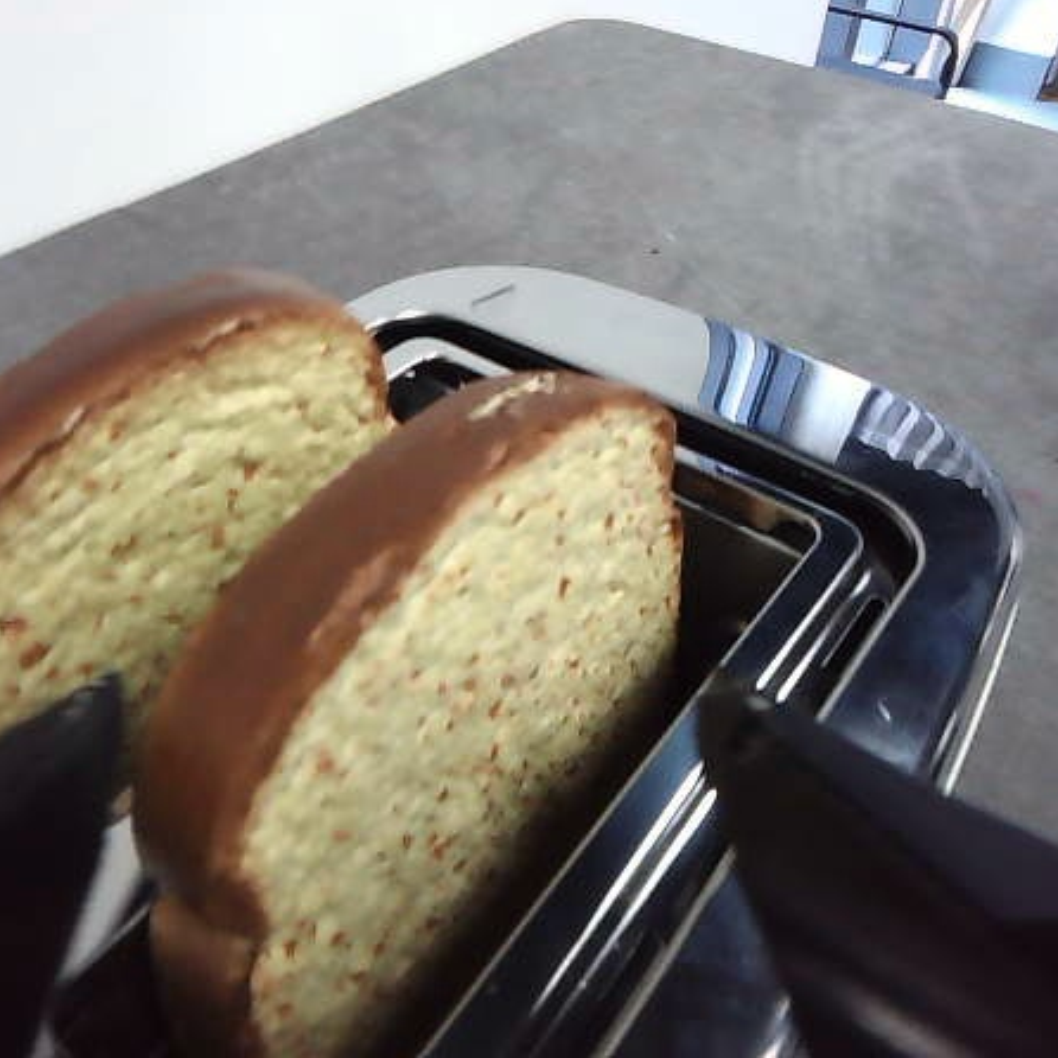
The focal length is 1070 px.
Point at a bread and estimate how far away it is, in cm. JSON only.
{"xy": [409, 684], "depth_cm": 13.5}
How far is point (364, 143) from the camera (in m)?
0.818
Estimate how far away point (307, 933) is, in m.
0.132
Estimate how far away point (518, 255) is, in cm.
68.2
